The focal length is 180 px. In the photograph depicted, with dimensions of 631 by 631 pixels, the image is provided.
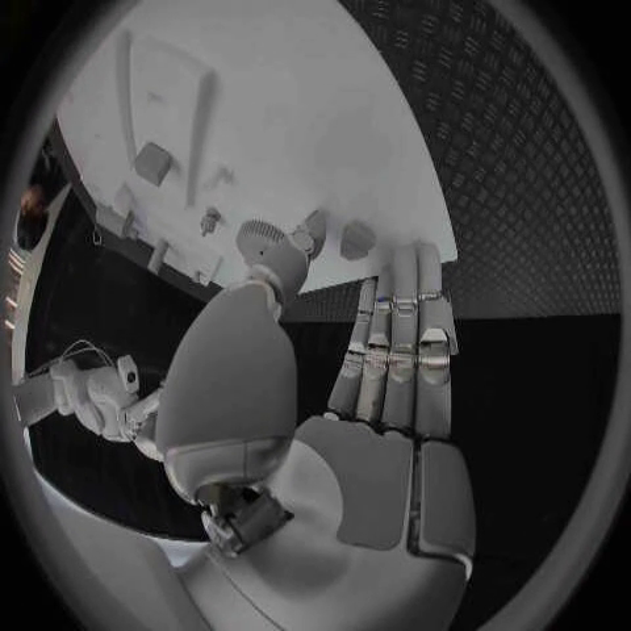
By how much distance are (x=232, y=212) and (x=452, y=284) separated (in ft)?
0.636

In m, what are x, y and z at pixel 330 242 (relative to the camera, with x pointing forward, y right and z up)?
(0.135, 0.010, 0.046)

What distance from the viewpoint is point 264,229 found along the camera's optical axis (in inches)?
5.19

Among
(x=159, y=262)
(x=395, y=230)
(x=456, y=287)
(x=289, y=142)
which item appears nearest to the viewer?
(x=289, y=142)

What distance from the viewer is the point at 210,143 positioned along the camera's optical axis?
7.6 cm

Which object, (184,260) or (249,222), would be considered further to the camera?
(184,260)

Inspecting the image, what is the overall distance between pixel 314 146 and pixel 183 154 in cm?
8.3

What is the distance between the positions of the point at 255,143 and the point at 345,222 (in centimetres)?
6.8

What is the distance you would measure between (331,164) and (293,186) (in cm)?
2.8

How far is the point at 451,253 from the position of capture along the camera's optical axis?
3.86 inches

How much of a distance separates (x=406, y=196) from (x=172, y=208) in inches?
7.89

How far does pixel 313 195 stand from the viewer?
0.328 feet

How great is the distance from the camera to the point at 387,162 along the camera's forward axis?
0.069 m

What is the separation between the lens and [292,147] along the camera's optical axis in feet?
0.248

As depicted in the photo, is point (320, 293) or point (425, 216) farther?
point (320, 293)

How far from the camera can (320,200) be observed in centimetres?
10.2

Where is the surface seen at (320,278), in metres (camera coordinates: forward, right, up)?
(0.188, 0.003, 0.032)

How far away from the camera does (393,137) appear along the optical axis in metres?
0.058

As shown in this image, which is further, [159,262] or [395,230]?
[159,262]

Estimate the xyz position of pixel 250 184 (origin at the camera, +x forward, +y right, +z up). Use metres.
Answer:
(0.102, -0.045, 0.070)

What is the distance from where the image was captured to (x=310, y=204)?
0.107m

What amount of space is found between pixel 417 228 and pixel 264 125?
0.097 metres

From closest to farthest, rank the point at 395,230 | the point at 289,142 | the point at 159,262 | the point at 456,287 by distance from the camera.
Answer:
the point at 289,142
the point at 395,230
the point at 456,287
the point at 159,262
